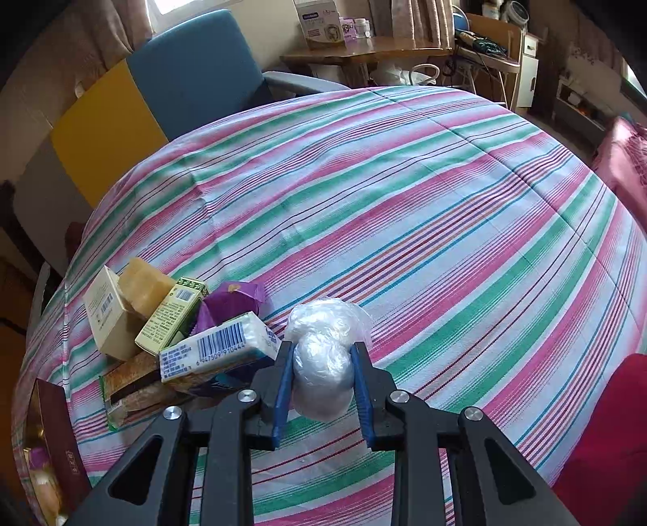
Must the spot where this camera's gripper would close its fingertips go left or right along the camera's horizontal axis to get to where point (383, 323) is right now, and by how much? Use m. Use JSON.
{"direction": "right", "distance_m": 0.041}

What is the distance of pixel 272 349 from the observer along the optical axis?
14.3 cm

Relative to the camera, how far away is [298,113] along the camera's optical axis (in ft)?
1.064

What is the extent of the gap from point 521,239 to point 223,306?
251 millimetres

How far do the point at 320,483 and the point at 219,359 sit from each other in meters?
0.101

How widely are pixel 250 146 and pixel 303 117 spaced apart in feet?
0.318

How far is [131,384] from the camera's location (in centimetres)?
15.4

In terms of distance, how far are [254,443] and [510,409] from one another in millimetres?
156

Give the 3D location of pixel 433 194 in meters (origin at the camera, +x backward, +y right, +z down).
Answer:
(-0.211, 0.108, -0.086)

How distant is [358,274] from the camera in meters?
0.189

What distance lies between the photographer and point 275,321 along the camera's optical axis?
18.5 centimetres

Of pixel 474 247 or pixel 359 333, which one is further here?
pixel 474 247

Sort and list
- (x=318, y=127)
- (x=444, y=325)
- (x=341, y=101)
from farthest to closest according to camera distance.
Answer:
(x=341, y=101) > (x=318, y=127) > (x=444, y=325)

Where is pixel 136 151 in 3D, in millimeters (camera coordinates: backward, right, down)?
(-560, -606, -430)

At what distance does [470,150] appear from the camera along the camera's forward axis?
235 mm

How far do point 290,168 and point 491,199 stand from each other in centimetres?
22.4

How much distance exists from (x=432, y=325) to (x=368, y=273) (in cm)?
6.2

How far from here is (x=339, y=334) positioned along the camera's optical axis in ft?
0.394

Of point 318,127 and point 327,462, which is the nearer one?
point 327,462

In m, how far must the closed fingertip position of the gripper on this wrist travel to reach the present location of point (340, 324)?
0.019

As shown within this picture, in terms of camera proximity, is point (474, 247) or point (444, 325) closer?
point (444, 325)

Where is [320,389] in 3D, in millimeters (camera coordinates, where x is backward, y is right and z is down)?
(-100, -1, 45)

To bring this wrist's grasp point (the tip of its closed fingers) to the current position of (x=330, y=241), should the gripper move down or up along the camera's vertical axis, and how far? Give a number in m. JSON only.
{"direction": "up", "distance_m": 0.071}

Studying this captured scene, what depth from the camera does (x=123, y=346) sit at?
165 millimetres

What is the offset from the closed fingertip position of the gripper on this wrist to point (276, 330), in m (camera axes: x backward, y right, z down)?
(-0.051, -0.034, -0.001)

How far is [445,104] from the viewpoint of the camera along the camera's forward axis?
0.298m

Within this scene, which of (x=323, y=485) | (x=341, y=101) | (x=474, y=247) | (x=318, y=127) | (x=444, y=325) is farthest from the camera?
(x=341, y=101)
